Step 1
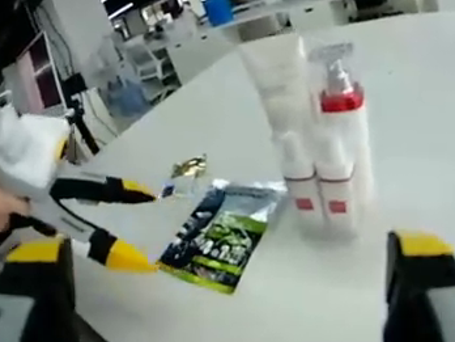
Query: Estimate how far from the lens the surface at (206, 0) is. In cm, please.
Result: Looks like 265.7 cm.
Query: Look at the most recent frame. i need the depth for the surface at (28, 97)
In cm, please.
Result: I'd estimate 78.0 cm.
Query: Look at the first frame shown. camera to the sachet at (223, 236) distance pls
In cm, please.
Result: 31.4 cm, roughly.
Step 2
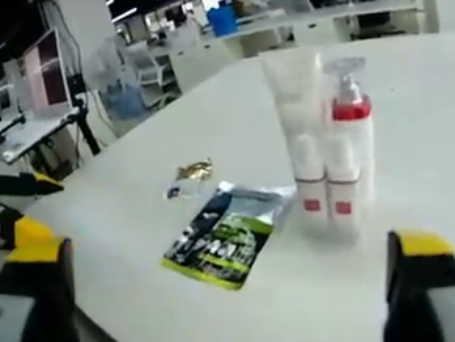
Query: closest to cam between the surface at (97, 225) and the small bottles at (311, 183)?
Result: It's the small bottles at (311, 183).
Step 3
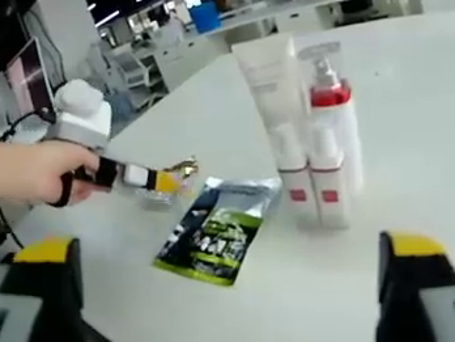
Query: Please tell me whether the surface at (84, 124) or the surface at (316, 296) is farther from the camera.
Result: The more distant is the surface at (84, 124).
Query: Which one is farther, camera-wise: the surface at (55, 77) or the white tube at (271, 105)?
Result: The surface at (55, 77) is the more distant one.
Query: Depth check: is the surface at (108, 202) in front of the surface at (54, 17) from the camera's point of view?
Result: yes
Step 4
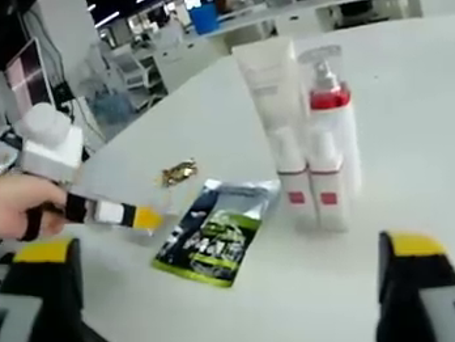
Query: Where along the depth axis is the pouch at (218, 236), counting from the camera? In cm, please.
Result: Roughly 31.9 cm.
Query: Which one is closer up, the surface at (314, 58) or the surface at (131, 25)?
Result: the surface at (314, 58)
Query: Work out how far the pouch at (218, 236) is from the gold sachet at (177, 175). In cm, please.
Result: Straight line: 19.0 cm.
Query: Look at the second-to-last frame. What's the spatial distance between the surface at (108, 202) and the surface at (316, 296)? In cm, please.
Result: About 39.7 cm, straight-line.
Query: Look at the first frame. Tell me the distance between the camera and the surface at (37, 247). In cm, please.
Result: I'd estimate 9.0 cm.
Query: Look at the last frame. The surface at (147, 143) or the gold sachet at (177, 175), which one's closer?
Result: Pretty sure it's the gold sachet at (177, 175).
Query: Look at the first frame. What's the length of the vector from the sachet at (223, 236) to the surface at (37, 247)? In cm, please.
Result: It's about 23.9 cm.
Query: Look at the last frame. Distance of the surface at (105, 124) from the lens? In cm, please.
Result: Depth: 374.1 cm.
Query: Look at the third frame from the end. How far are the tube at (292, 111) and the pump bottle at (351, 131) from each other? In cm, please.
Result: About 6.2 cm apart.
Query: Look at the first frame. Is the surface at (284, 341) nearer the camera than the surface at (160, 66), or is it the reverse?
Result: The surface at (284, 341), by the look of it.
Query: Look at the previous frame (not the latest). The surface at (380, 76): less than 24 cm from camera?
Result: no
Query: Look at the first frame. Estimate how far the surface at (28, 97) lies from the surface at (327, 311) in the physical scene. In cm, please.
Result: About 105.8 cm.
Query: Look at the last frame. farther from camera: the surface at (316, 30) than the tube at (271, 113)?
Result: yes
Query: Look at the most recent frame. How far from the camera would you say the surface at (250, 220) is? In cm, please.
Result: The camera is 32.3 cm from the surface at (250, 220).
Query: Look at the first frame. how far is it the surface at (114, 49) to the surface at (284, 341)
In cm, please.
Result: Approximately 429.4 cm.
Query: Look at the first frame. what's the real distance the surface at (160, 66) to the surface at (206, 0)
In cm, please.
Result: Roughly 107.8 cm.
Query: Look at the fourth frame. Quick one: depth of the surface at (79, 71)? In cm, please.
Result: 396.3 cm from the camera.
